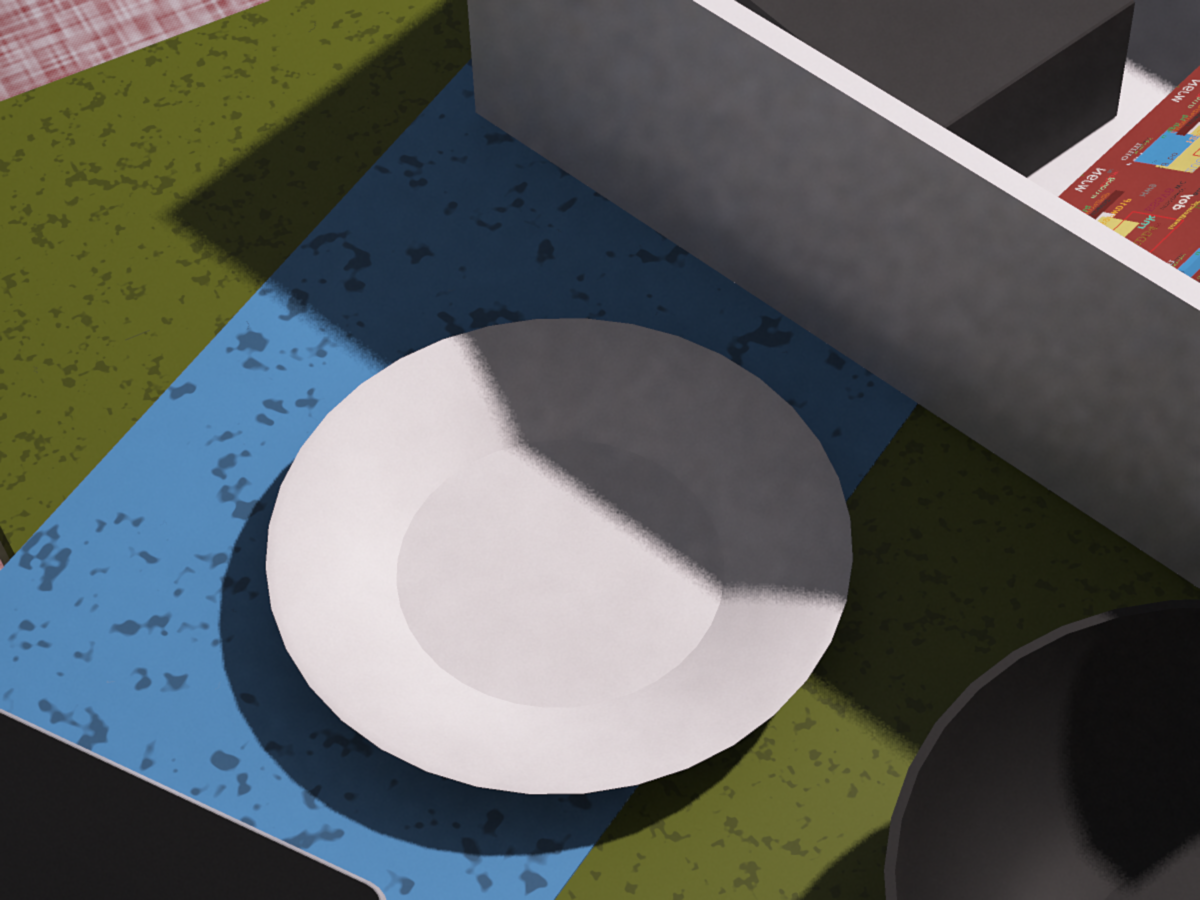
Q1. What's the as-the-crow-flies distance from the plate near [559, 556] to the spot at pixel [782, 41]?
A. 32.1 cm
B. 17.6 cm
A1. B

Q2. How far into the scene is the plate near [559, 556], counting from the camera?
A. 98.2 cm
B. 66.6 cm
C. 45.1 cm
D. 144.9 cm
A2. A

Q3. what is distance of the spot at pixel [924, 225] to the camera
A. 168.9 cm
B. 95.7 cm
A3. B

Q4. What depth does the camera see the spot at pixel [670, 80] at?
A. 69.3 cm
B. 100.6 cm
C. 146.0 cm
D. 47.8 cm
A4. B

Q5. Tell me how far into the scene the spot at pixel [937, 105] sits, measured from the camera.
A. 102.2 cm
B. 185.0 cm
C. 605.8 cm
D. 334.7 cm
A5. A

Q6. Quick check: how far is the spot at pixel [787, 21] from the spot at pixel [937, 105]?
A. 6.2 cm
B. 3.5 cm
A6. A

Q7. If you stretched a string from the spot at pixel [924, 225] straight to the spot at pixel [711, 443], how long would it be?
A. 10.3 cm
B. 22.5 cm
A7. A

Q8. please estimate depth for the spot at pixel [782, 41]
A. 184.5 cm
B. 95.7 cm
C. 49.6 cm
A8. B

